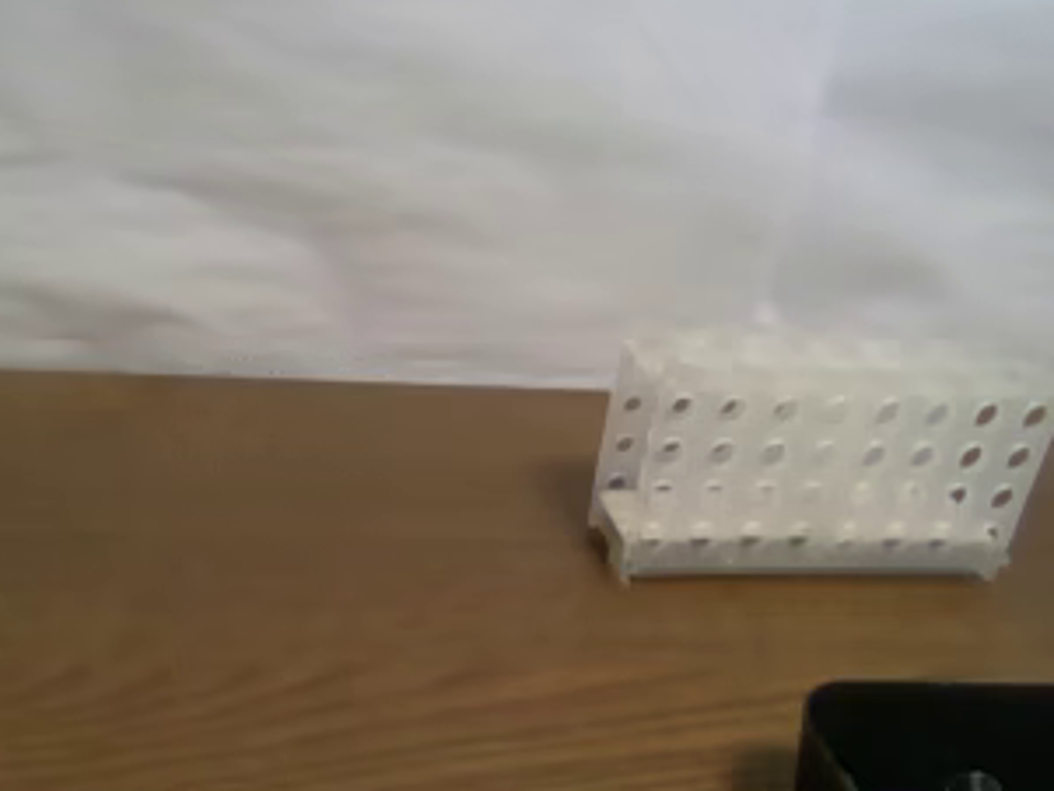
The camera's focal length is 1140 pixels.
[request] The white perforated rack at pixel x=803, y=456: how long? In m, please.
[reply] 0.186 metres
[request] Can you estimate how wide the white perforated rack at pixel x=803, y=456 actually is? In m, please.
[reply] 0.098 metres
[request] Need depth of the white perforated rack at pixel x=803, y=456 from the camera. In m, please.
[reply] 0.462 metres
